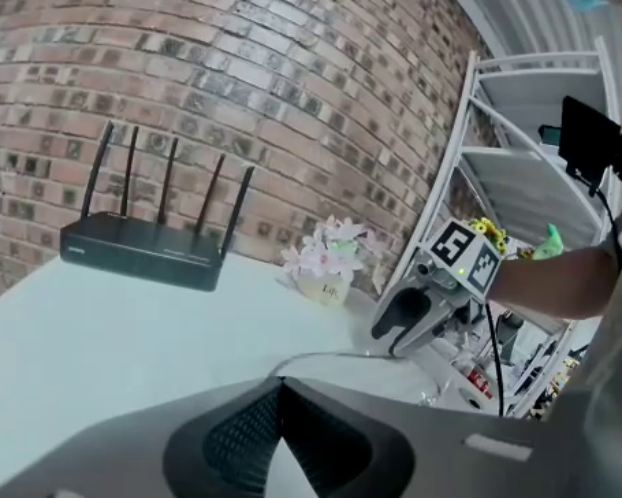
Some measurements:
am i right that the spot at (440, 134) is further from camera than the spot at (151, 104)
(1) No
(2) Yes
2
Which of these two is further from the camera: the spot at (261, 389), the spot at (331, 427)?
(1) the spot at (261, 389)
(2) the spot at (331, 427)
1
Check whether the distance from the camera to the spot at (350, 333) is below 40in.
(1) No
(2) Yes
2
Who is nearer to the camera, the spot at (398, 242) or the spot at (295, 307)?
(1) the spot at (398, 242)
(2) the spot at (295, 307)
2
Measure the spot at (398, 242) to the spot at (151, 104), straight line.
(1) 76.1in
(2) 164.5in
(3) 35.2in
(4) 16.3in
3
